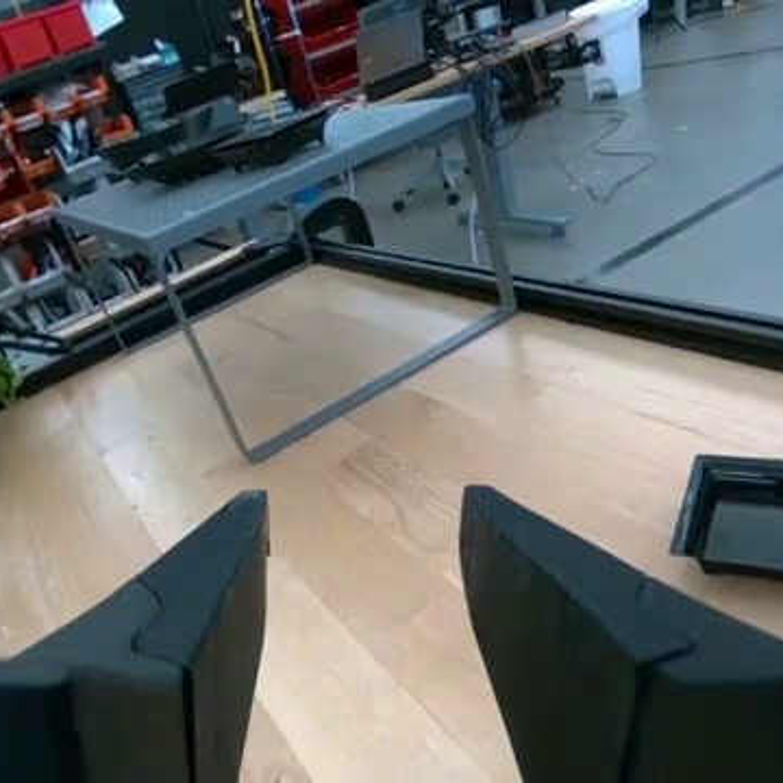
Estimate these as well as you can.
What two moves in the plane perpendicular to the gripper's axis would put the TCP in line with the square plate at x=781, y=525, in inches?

6.9 right; 3.3 down

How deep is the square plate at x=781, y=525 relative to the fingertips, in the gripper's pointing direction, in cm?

13.5

